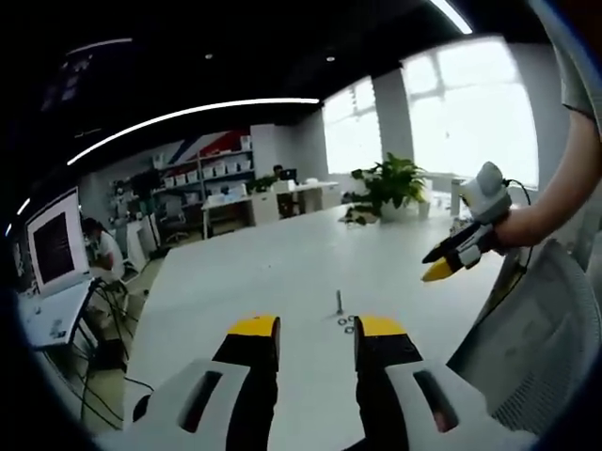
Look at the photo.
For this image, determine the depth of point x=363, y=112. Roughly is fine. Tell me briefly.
About 299 centimetres.
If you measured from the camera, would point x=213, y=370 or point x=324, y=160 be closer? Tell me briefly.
I'd say point x=213, y=370.
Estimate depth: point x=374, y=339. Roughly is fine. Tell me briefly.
About 8 centimetres from the camera.
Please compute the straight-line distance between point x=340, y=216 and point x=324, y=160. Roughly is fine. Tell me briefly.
That's roughly 354 centimetres.
